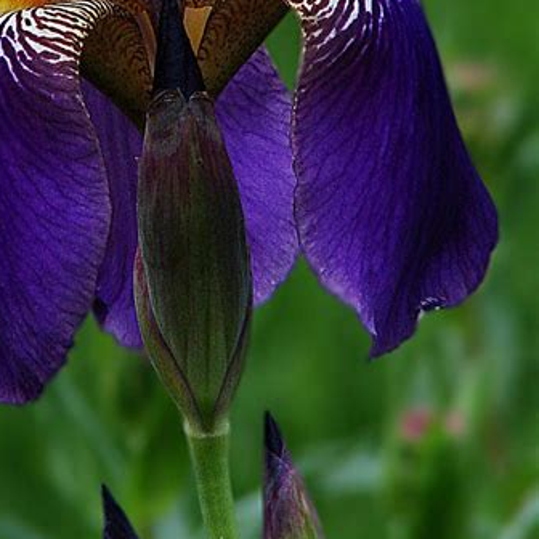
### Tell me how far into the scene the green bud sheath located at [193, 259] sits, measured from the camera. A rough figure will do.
Close to 17 in.

